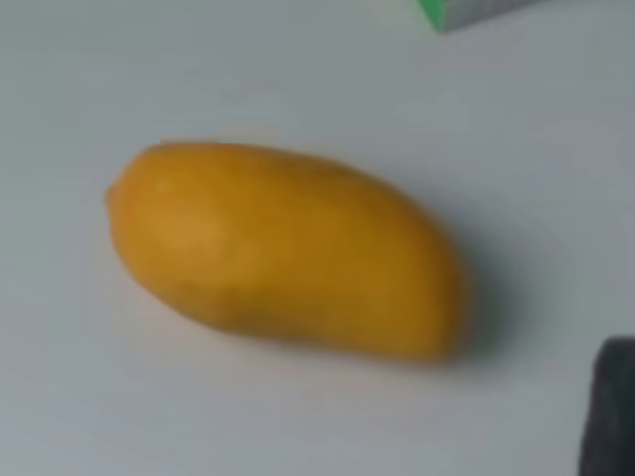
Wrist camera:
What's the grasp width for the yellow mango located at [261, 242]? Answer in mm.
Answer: 57
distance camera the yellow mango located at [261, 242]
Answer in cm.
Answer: 33.8
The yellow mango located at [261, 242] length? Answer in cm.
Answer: 11.1
